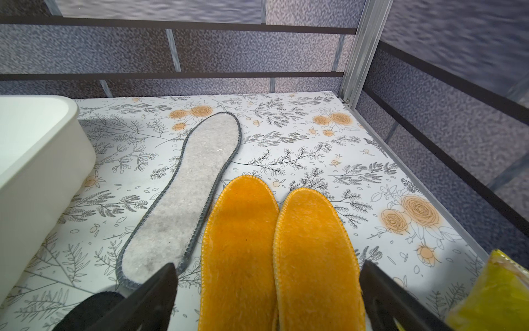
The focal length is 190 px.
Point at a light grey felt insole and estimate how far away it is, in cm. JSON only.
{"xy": [157, 246], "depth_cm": 16.7}
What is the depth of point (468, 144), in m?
0.245
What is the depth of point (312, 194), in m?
0.207
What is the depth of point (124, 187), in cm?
21.1
